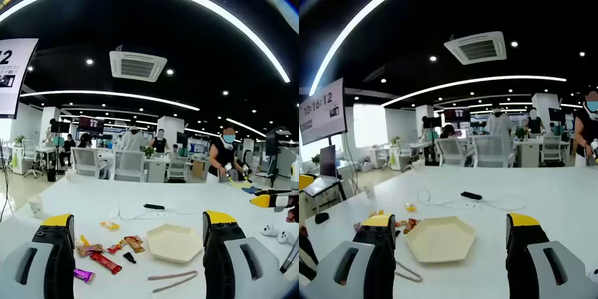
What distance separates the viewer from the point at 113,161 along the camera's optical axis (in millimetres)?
1851

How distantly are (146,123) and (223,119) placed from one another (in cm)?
345.6

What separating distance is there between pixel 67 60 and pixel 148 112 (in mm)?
4016

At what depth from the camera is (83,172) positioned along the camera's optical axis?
6.417ft

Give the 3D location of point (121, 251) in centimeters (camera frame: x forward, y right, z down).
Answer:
(32.8, -8.1, 33.1)

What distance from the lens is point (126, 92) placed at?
13.077ft

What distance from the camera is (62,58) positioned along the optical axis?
192.9 centimetres

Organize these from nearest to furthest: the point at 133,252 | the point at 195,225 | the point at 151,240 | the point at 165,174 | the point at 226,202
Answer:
1. the point at 133,252
2. the point at 151,240
3. the point at 195,225
4. the point at 226,202
5. the point at 165,174

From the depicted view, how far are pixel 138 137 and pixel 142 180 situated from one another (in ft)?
2.953

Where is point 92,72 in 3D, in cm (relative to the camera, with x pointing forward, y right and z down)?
(276.9, -141.8, -202.2)

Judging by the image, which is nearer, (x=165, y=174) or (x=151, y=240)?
(x=151, y=240)

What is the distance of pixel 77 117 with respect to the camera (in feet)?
17.883

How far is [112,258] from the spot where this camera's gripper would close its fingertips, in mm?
333

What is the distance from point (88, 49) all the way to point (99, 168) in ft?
7.698

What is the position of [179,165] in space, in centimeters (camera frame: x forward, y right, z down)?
(328.6, 77.3, 41.4)

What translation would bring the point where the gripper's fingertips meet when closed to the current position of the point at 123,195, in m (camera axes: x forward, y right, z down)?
(0.711, -0.158, 0.252)

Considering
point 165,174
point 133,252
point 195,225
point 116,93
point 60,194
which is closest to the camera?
point 133,252

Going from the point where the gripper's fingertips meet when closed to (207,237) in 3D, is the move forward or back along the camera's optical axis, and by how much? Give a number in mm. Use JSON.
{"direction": "back", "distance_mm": 46}

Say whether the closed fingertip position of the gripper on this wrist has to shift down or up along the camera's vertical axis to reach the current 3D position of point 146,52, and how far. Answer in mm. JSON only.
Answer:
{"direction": "up", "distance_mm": 1778}

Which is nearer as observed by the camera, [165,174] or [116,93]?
[165,174]

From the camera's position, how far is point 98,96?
4.445m

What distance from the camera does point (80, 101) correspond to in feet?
16.139

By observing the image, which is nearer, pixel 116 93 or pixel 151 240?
pixel 151 240

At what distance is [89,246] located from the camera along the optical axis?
0.296m

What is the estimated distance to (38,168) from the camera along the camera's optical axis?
9.343 feet

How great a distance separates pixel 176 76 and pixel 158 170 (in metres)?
2.326

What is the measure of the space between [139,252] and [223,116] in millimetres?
5733
